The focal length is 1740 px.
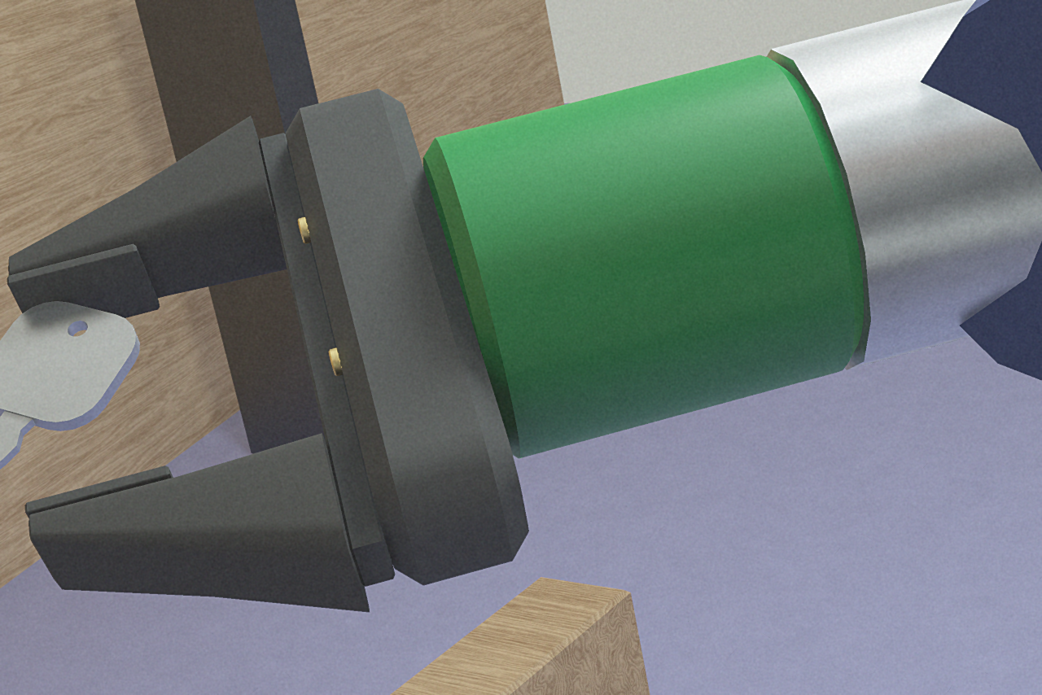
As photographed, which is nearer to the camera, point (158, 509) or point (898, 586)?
point (158, 509)

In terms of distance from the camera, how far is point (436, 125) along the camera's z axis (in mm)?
4391

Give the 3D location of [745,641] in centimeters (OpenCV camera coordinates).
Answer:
(28.9, 37.9, 223.9)

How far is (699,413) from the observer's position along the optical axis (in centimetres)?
303.3

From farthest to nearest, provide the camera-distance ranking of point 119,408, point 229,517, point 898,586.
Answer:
point 119,408
point 898,586
point 229,517

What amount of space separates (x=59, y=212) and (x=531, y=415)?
9.456ft

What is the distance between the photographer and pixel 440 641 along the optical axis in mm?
2401

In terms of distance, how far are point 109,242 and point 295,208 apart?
3.7 cm

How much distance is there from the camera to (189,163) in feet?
1.142

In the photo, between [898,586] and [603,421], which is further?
[898,586]

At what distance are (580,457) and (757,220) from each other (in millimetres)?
2649

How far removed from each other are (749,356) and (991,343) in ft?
0.155

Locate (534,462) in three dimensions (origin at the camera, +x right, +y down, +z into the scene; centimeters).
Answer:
(2.3, 19.6, 296.3)

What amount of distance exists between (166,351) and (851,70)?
10.176ft

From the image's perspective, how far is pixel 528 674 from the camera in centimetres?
135.5

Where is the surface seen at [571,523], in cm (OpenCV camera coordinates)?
(7.8, 27.3, 269.4)

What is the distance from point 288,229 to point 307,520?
0.243 ft

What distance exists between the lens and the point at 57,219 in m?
3.058

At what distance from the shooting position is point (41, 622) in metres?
2.720

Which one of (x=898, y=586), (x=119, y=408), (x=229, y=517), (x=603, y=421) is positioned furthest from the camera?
(x=119, y=408)

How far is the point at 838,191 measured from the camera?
12.07 inches

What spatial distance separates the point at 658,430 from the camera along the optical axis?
2.993 m
